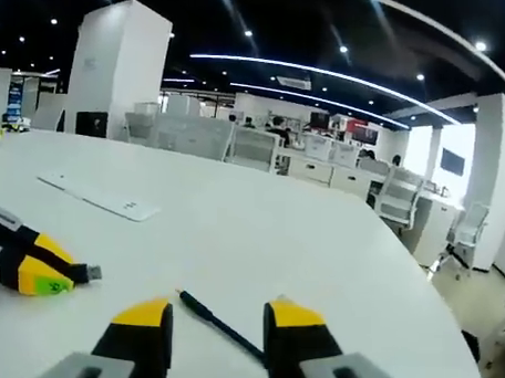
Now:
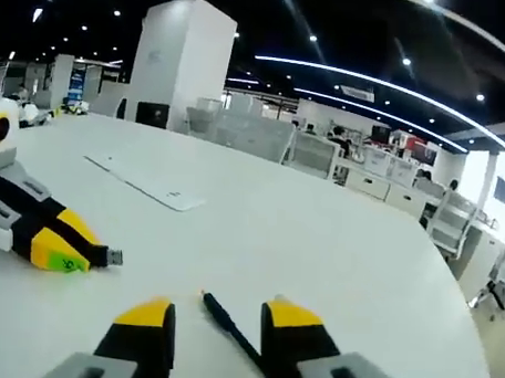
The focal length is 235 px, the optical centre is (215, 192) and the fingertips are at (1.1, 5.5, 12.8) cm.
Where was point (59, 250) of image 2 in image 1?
[44, 274]
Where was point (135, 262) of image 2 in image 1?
[113, 274]
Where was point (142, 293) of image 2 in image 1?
[125, 300]
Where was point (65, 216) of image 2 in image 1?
[41, 241]
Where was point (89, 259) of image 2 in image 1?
[72, 278]
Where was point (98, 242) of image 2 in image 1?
[75, 261]
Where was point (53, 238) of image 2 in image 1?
[36, 264]
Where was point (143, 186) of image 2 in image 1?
[99, 201]
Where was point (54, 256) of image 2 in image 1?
[41, 282]
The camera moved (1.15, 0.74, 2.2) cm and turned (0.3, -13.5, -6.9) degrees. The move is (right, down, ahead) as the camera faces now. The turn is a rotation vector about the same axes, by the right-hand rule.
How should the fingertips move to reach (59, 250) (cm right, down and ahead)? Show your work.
Same point in image 1: (44, 274)
Lens distortion: too large to triangulate
Depth ≈ 13.9 cm
Right of the camera ≈ -11.3 cm
Down from the camera ≈ 4.2 cm
From the fingertips = (right, down, depth) - fingertips = (-11.3, 4.2, 13.9) - (1.1, 5.5, 12.8) = (-12.4, -1.3, 1.1) cm
Would the fingertips close on that exact spot? no
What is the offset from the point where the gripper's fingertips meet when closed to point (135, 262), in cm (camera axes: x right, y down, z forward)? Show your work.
Same point in image 1: (113, 274)
Lens distortion: too large to triangulate
Depth ≈ 18.3 cm
Right of the camera ≈ -6.7 cm
Down from the camera ≈ 5.9 cm
From the fingertips = (right, down, depth) - fingertips = (-6.7, 5.9, 18.3) - (1.1, 5.5, 12.8) = (-7.8, 0.4, 5.5) cm
Would the fingertips close on that exact spot? no
